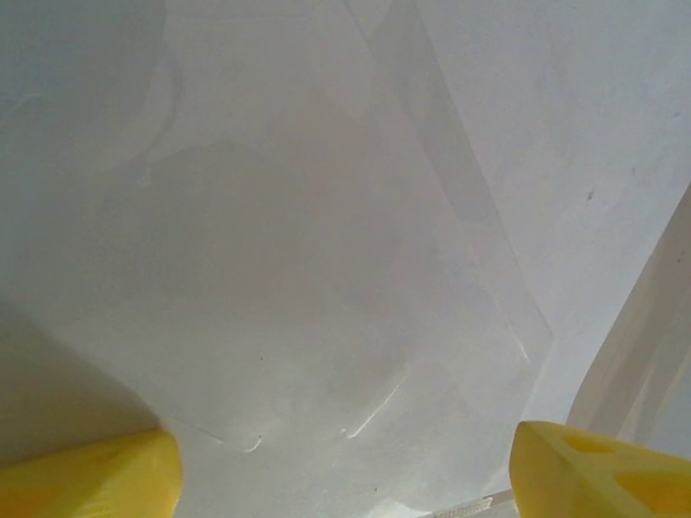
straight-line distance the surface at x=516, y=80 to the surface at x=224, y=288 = 0.069 meters
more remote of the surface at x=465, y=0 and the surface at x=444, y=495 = the surface at x=444, y=495
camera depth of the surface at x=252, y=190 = 0.078 meters
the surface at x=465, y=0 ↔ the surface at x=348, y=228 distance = 0.044 meters
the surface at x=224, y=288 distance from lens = 0.082 meters
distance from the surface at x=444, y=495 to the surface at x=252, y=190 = 0.118 meters
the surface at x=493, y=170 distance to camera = 0.107 meters
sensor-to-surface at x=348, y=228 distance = 0.091 meters
